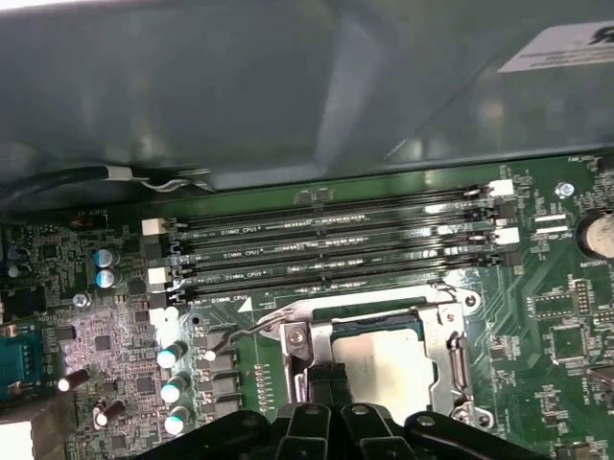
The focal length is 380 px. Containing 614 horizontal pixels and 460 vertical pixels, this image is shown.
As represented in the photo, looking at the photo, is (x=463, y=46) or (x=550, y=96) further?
(x=550, y=96)

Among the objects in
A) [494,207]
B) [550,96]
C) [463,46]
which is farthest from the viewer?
[494,207]

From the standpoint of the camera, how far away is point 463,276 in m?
0.176

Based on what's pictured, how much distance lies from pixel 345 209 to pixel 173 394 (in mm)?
111

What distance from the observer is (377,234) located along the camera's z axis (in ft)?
0.571

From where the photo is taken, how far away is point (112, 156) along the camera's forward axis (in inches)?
4.59

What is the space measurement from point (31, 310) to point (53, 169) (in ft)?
0.269

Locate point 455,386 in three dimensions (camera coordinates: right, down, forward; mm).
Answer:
(68, 69, 171)

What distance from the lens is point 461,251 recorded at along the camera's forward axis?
0.174 meters

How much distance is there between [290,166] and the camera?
155 mm

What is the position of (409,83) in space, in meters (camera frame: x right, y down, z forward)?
(0.022, -0.032, 0.080)

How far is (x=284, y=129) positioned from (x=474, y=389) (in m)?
0.149

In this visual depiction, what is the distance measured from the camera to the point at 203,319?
17.2 cm

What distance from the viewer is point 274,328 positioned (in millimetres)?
172

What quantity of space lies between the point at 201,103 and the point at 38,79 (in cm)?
3.0

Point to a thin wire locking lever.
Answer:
(236, 334)

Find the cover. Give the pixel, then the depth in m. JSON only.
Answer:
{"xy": [453, 360], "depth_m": 0.170}

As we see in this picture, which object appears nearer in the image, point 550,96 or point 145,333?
point 550,96

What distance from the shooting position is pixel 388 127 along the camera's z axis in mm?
110

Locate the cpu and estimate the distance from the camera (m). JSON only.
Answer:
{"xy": [389, 369], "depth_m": 0.166}
